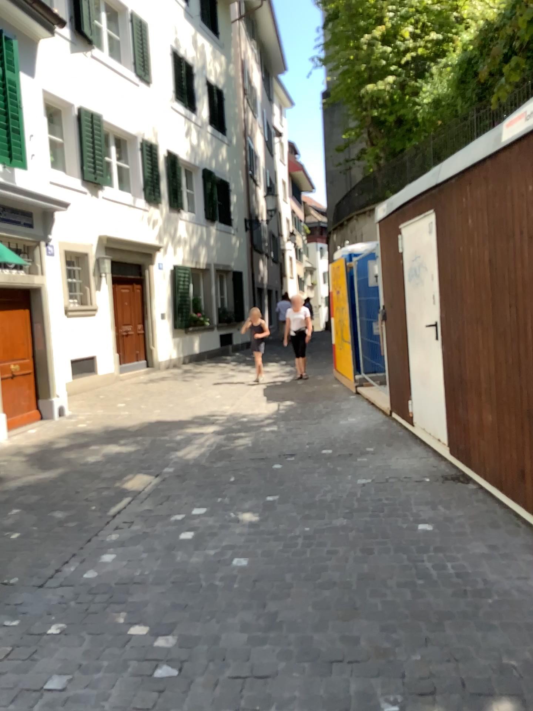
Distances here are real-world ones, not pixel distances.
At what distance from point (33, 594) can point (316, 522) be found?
1.81 m

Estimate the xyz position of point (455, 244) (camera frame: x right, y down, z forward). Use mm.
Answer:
(1402, -814, 4344)

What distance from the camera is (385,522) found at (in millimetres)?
3867

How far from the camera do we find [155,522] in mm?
4230

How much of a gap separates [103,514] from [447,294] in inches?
126

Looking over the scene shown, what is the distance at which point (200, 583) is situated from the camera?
10.6 feet

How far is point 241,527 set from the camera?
3982 mm

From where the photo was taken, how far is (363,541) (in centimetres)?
359

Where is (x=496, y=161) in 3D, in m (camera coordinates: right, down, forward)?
(1.39, -1.17, 3.53)

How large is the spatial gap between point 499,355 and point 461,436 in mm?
1073

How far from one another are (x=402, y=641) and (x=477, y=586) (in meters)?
0.64

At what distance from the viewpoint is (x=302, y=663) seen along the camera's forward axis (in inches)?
97.1

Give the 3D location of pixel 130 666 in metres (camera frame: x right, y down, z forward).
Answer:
(-0.60, 1.37, 2.54)

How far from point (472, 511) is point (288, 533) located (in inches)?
49.3

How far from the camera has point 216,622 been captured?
111 inches

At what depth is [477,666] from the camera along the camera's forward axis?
2.35m

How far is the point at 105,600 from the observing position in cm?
315
